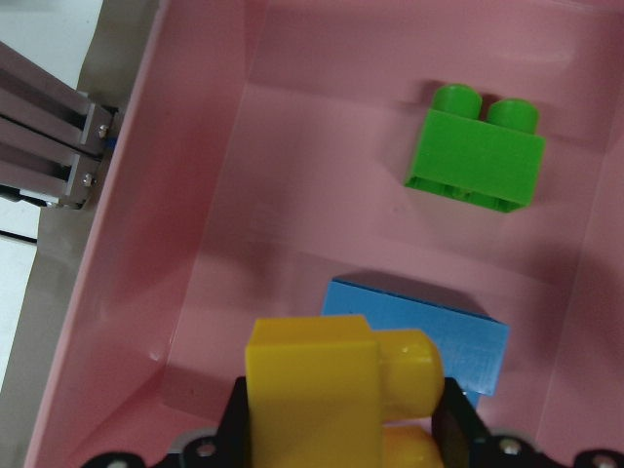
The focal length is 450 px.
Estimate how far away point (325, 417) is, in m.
0.124
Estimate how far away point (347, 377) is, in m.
0.124
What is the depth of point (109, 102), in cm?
29.3
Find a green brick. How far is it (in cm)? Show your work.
Location: (475, 161)
Edges: (421, 131), (541, 163)
Apparent size = √((541 - 421)² + (163 - 131)²) = 124 px
Actual size ≈ 6.4 cm
Distance from the camera = focal length · actual size / apparent size = 450 · 6.4 / 124 = 23.2 cm
